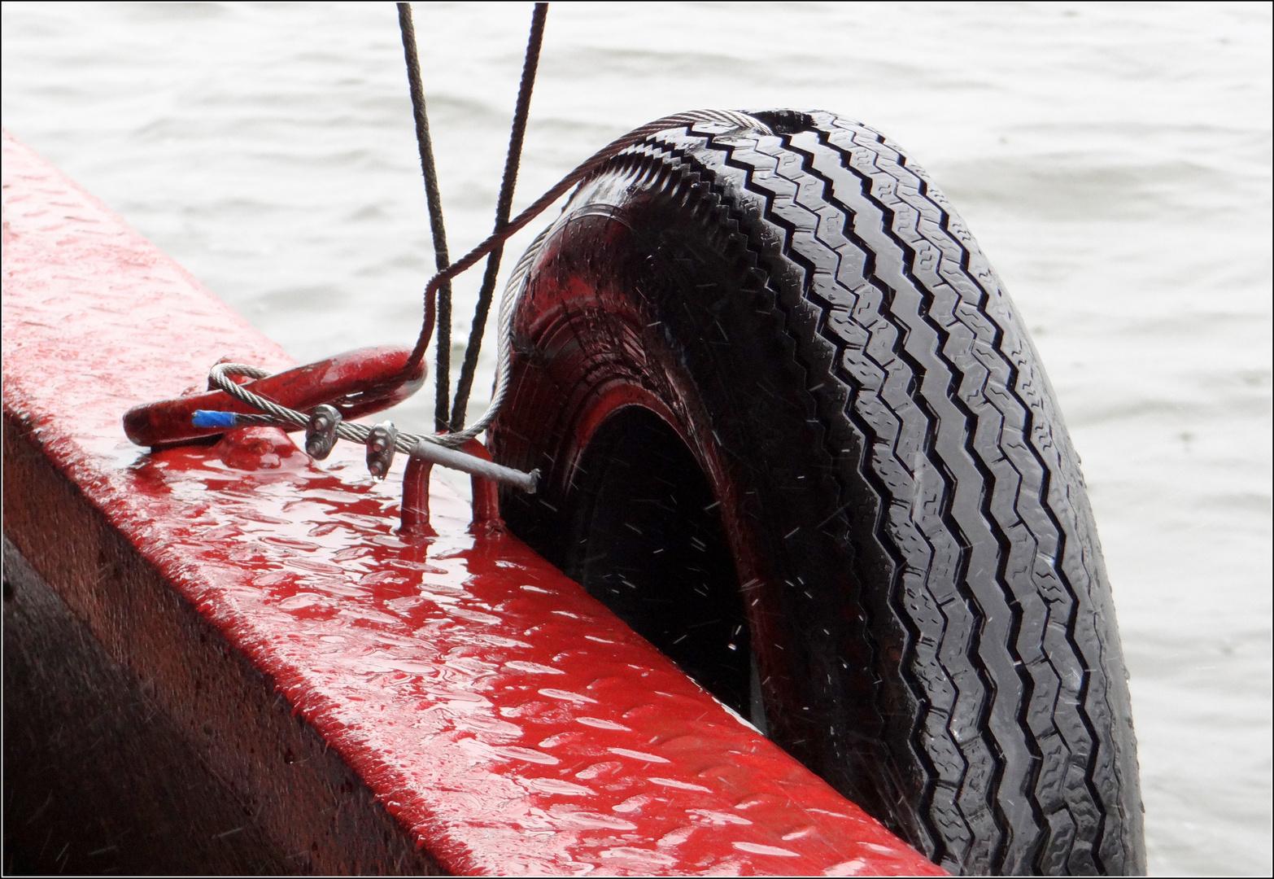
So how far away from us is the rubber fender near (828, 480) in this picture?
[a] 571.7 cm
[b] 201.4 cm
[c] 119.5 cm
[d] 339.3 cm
b

